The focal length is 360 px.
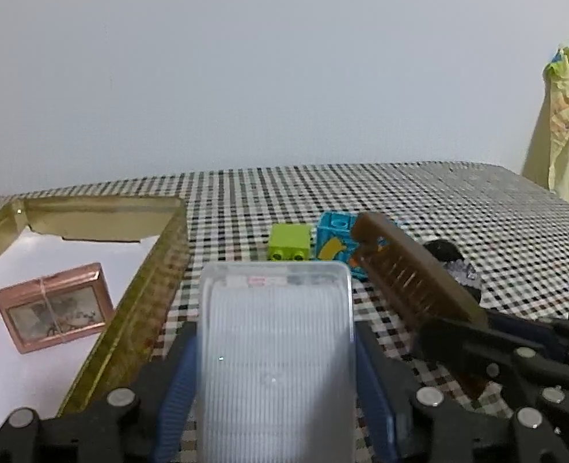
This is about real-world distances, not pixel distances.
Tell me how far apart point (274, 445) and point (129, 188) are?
0.378 m

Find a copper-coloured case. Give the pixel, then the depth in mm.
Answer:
(54, 307), 162 mm

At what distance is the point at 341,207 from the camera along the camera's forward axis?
36.7 cm

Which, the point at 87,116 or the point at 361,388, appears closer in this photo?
the point at 361,388

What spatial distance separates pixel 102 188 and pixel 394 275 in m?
0.387

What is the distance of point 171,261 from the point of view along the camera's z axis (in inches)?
8.73

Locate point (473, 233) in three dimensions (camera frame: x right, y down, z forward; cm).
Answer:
(19.3, 0.2, 32.6)

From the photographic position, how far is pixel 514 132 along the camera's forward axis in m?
0.559

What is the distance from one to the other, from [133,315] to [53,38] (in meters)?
0.396

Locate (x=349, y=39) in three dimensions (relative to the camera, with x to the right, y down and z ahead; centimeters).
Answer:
(8.8, -25.9, 42.2)

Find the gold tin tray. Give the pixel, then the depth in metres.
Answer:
[147,301], 0.176 metres

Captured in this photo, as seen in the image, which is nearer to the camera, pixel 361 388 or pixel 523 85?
pixel 361 388

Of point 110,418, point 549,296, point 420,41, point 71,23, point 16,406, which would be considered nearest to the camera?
point 110,418

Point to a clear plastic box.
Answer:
[276, 364]

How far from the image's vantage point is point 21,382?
142 millimetres

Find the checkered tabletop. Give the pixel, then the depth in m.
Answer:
[543, 239], 0.319 m

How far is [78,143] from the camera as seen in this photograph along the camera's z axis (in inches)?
15.84

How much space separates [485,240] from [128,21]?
0.475m

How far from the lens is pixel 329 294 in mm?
114

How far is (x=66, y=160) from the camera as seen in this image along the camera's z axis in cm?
40.7

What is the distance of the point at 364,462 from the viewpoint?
12.7 centimetres
